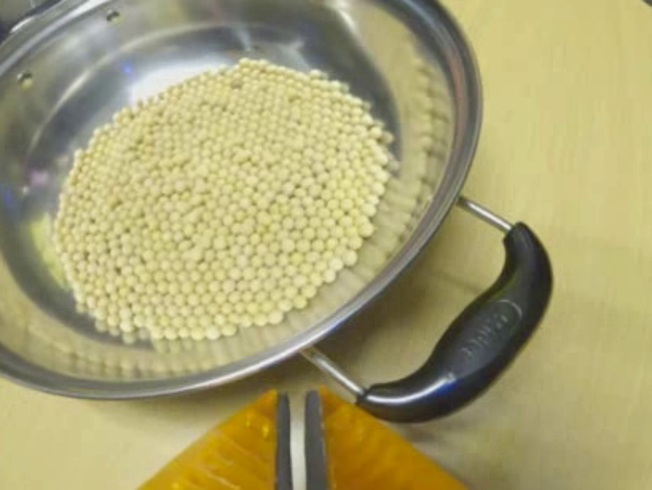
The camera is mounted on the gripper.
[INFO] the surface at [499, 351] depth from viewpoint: 14.5 centimetres
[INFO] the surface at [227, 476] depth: 10.1 centimetres
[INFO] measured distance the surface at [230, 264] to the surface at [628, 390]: 19.1 centimetres
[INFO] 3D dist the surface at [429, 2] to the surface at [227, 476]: 20.8 centimetres
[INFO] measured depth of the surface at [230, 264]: 22.2 centimetres
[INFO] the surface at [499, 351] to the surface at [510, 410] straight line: 7.0 centimetres
